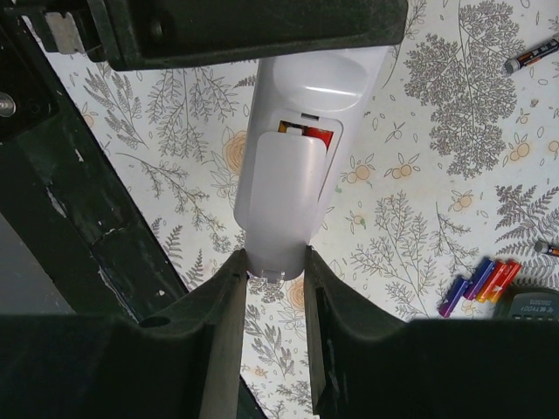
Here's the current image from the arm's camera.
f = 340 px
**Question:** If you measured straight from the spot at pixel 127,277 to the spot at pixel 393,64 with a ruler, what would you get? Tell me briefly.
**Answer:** 0.308 m

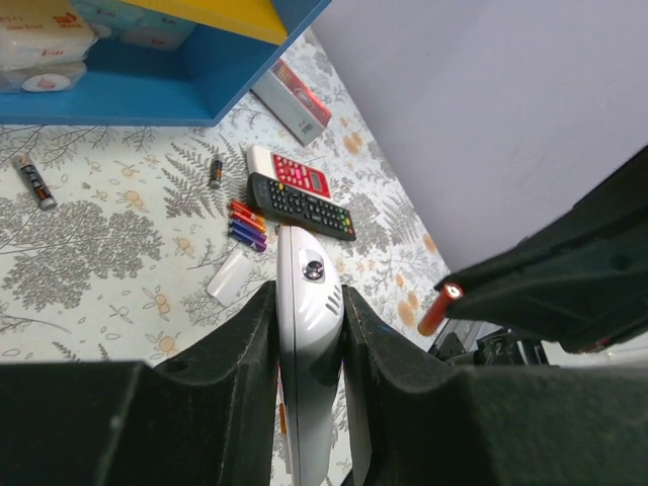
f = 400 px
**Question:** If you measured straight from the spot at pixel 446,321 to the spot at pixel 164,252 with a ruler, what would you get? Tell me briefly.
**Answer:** 0.497 m

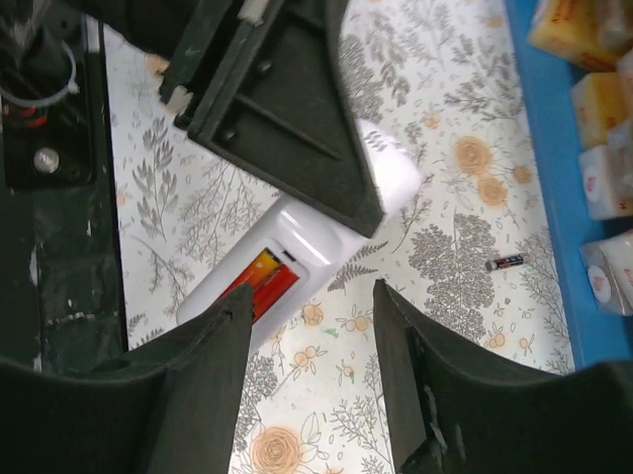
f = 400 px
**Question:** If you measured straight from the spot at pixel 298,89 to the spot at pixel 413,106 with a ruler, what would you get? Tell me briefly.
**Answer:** 0.265 m

